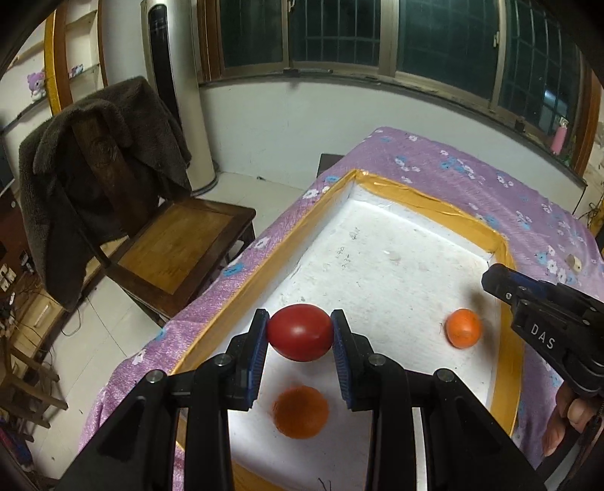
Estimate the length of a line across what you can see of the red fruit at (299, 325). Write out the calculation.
True span: about 2.8 cm
Edges: (299, 303), (301, 362)
Apparent span = sqrt((301 - 299)^2 + (362 - 303)^2) = 59 px
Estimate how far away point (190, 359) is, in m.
0.12
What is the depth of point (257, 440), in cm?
11.3
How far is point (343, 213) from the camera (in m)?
0.26
